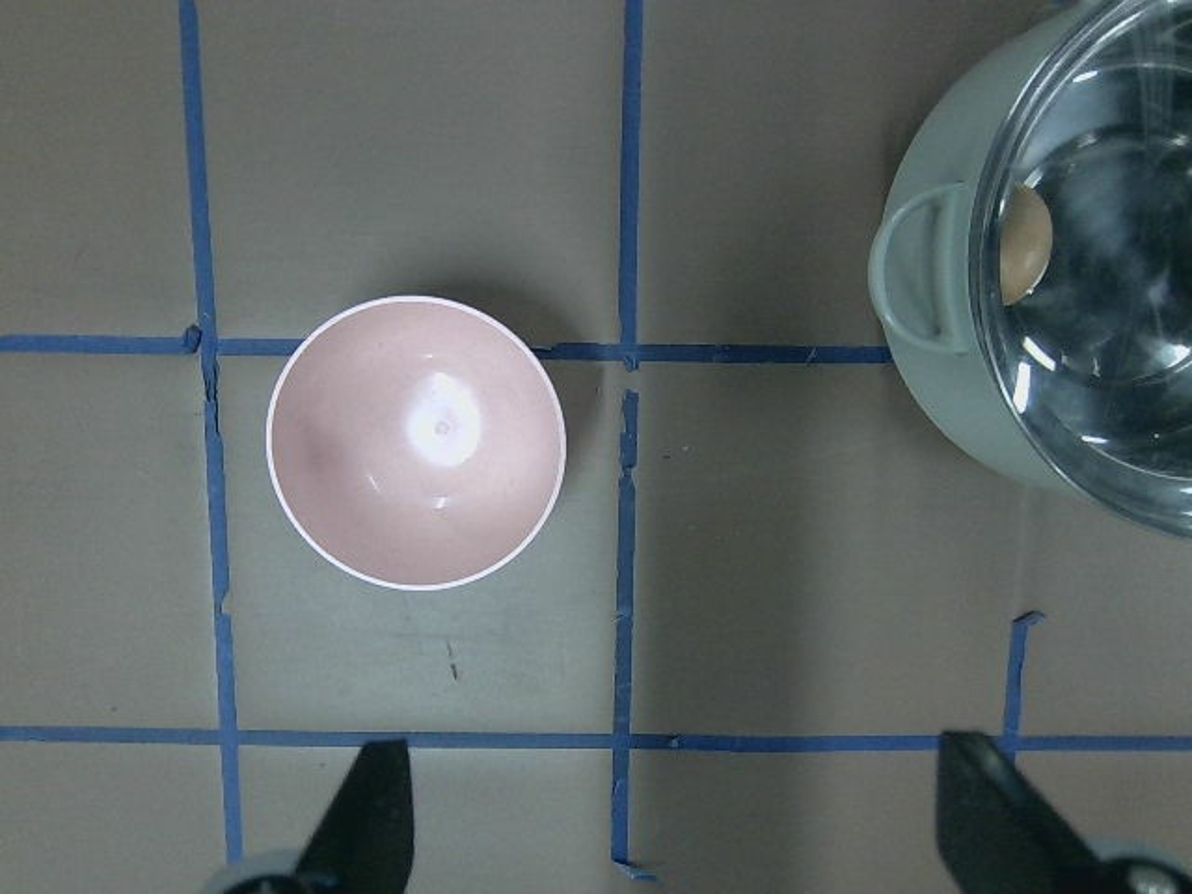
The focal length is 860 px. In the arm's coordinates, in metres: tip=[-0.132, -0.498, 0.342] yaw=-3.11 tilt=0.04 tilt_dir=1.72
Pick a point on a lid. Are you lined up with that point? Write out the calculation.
Lid: pixel (1083, 274)
Spot straight below the gripper: (619, 461)
Gap right in the image ≈ 0.244 m
Gap up in the image ≈ 0.103 m
Image right, in the arm's axes = (cos(yaw), sin(yaw)) = (cos(-3.11), sin(-3.11)) = (-1.000, -0.032)
Image up, in the arm's axes = (-sin(yaw), cos(yaw)) = (0.032, -1.000)
Move = gap right × image right + gap up × image up = 0.244 × (-1.000, -0.032) + 0.103 × (0.032, -1.000) = (-0.241, -0.111) m
Goal = tip + move = (-0.132, -0.498) + (-0.241, -0.111) = (-0.373, -0.609) m
Length of the move = √((-0.241)² + (-0.111)²) = 0.265 m
Lined up (within 0.02 m)? 0.265 ≥ 0.02, so no
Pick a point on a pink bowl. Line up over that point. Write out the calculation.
Pink bowl: pixel (416, 442)
Spot straight below the gripper: (619, 461)
Gap right in the image ≈ -0.116 m
Gap up in the image ≈ 0.014 m
Image right, in the arm's axes = (cos(yaw), sin(yaw)) = (cos(-3.11), sin(-3.11)) = (-1.000, -0.032)
Image up, in the arm's axes = (-sin(yaw), cos(yaw)) = (0.032, -1.000)
Move = gap right × image right + gap up × image up = -0.116 × (-1.000, -0.032) + 0.014 × (0.032, -1.000) = (0.116, -0.010) m
Goal = tip + move = (-0.132, -0.498) + (0.116, -0.010) = (-0.016, -0.508) m
Length of the move = √(0.116² + (-0.010)²) = 0.116 m
Lined up already (within 0.02 m)? 0.116 ≥ 0.02, so no
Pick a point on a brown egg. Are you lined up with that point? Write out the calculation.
Brown egg: pixel (1029, 218)
Spot straight below the gripper: (619, 461)
Gap right in the image ≈ 0.194 m
Gap up in the image ≈ 0.127 m
Image right, in the arm's axes = (cos(yaw), sin(yaw)) = (cos(-3.11), sin(-3.11)) = (-1.000, -0.032)
Image up, in the arm's axes = (-sin(yaw), cos(yaw)) = (0.032, -1.000)
Move = gap right × image right + gap up × image up = 0.194 × (-1.000, -0.032) + 0.127 × (0.032, -1.000) = (-0.190, -0.133) m
Goal = tip + move = (-0.132, -0.498) + (-0.190, -0.133) = (-0.322, -0.631) m
Length of the move = √((-0.190)² + (-0.133)²) = 0.232 m
Lined up (within 0.02 m)? 0.232 ≥ 0.02, so no
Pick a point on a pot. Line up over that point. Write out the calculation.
Pot: pixel (1045, 172)
Spot straight below the gripper: (619, 461)
Gap right in the image ≈ 0.220 m
Gap up in the image ≈ 0.155 m
Image right, in the arm's axes = (cos(yaw), sin(yaw)) = (cos(-3.11), sin(-3.11)) = (-1.000, -0.032)
Image up, in the arm's axes = (-sin(yaw), cos(yaw)) = (0.032, -1.000)
Move = gap right × image right + gap up × image up = 0.220 × (-1.000, -0.032) + 0.155 × (0.032, -1.000) = (-0.215, -0.162) m
Goal = tip + move = (-0.132, -0.498) + (-0.215, -0.162) = (-0.347, -0.660) m
Length of the move = √((-0.215)² + (-0.162)²) = 0.269 m
Lined up already (within 0.02 m)? 0.269 ≥ 0.02, so no
